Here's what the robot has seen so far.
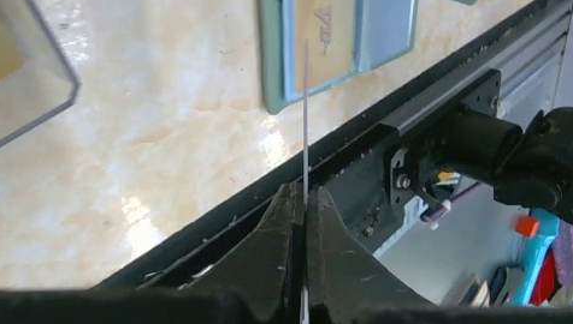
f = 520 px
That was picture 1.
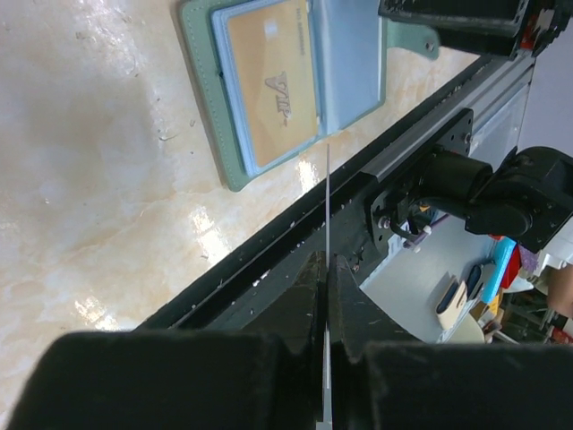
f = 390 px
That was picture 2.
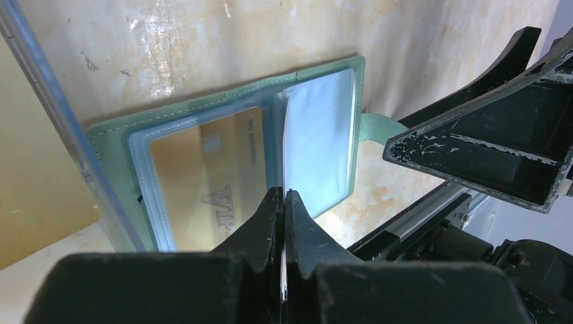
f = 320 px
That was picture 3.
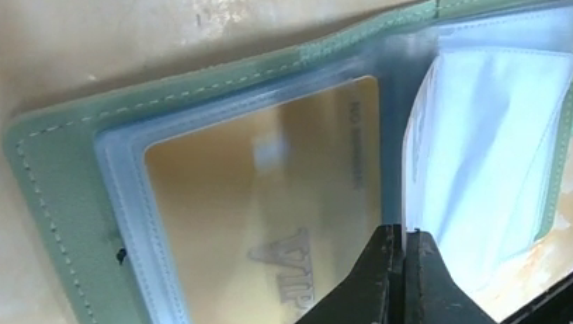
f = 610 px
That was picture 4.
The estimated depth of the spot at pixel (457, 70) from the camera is 16.4cm.
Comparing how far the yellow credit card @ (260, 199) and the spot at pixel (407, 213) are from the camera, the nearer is the yellow credit card @ (260, 199).
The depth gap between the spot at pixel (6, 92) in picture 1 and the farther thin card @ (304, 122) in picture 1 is 14.0cm.
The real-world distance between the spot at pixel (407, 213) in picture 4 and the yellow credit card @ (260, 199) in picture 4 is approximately 5.0cm.
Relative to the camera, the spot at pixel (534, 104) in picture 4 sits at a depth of 18.2cm.
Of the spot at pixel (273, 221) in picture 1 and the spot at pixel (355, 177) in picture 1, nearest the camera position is the spot at pixel (273, 221) in picture 1.
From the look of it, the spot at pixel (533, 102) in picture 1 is 66.5cm from the camera.
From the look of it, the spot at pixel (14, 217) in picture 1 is 23.3cm from the camera.
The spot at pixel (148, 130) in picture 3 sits 12.6cm from the camera.
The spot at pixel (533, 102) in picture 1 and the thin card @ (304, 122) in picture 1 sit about 44.4cm from each other.
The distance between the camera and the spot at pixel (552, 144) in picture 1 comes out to 40.8cm.
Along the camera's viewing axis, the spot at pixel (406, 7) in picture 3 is 21.5cm out.
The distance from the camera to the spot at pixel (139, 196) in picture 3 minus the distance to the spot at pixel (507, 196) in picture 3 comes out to -2.4cm.
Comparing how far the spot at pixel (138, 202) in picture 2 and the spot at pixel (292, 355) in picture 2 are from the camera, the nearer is the spot at pixel (292, 355) in picture 2.
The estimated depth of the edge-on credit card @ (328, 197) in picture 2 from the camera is 31.3cm.
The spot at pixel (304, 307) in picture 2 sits 9.2cm from the camera.
